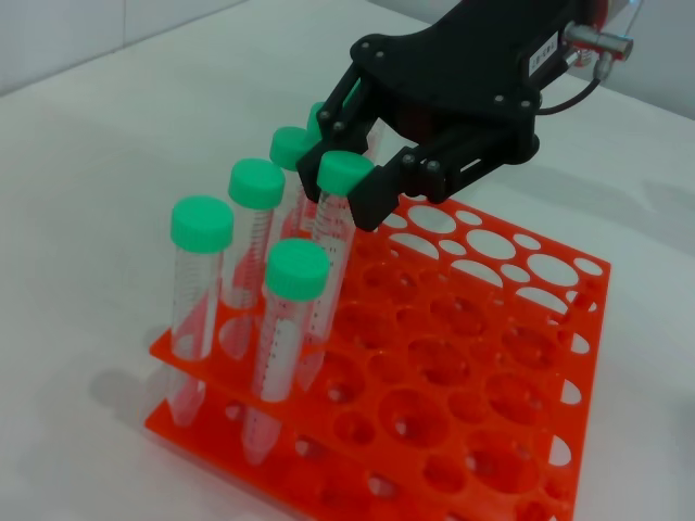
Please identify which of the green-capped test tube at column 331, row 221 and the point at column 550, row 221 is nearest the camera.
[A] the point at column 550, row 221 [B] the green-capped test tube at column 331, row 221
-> B
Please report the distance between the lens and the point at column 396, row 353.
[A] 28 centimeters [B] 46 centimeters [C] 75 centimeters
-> A
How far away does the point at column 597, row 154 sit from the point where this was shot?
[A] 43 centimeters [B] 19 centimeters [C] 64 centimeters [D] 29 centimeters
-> C
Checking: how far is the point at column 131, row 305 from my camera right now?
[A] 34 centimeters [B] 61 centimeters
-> A
